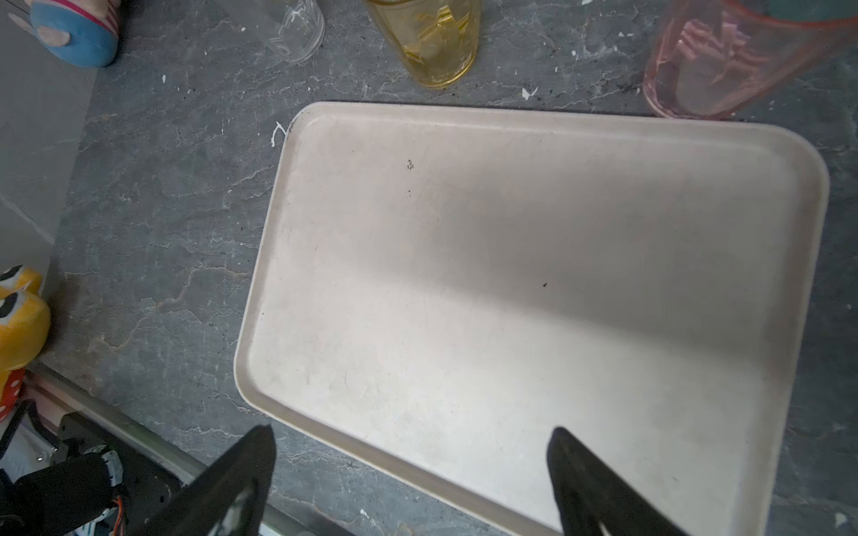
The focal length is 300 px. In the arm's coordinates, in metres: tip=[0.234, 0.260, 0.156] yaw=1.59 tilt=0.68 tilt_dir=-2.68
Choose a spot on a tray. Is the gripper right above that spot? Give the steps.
Tray: at (514, 274)
Going straight down, the gripper lands at: (468, 365)
Gap right in the image: about 0.035 m
Gap up in the image: about 0.063 m
Image right, in the arm's axes = (cos(yaw), sin(yaw)) = (cos(1.59), sin(1.59)) = (-0.019, 1.000)
Image up, in the arm's axes = (-sin(yaw), cos(yaw)) = (-1.000, -0.019)
Move = gap right * image right + gap up * image up = 0.035 * (-0.019, 1.000) + 0.063 * (-1.000, -0.019) = (-0.064, 0.034) m
Goal = tip + move = (0.234, 0.260) + (-0.064, 0.034) = (0.170, 0.294) m
Distance to move = sqrt((-0.064)^2 + 0.034^2) = 0.072 m
Lined up (within 0.02 m)? 0.072 >= 0.02, so no
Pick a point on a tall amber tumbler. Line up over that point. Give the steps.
Tall amber tumbler: at (430, 30)
Going straight down, the gripper lands at: (468, 365)
Gap right in the image: about -0.010 m
Gap up in the image: about 0.207 m
Image right, in the arm's axes = (cos(yaw), sin(yaw)) = (cos(1.59), sin(1.59)) = (-0.019, 1.000)
Image up, in the arm's axes = (-sin(yaw), cos(yaw)) = (-1.000, -0.019)
Move = gap right * image right + gap up * image up = -0.010 * (-0.019, 1.000) + 0.207 * (-1.000, -0.019) = (-0.207, -0.014) m
Goal = tip + move = (0.234, 0.260) + (-0.207, -0.014) = (0.027, 0.246) m
Distance to move = sqrt((-0.207)^2 + (-0.014)^2) = 0.207 m
Lined up before the move (within 0.02 m)? 0.207 >= 0.02, so no
